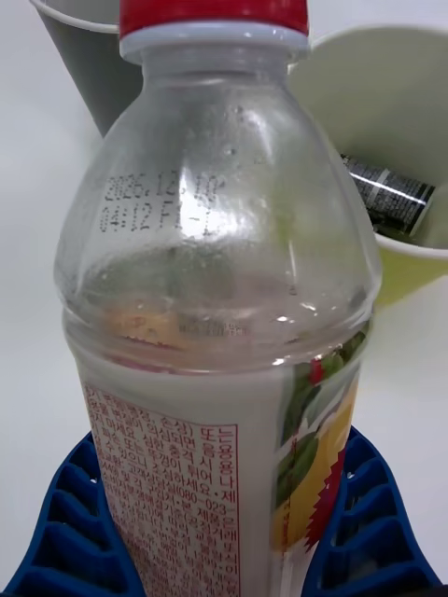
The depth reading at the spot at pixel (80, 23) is 280 mm.
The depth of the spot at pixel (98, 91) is 351 mm.
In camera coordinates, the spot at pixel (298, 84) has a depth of 293 mm.
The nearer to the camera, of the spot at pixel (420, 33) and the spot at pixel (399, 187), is the spot at pixel (420, 33).
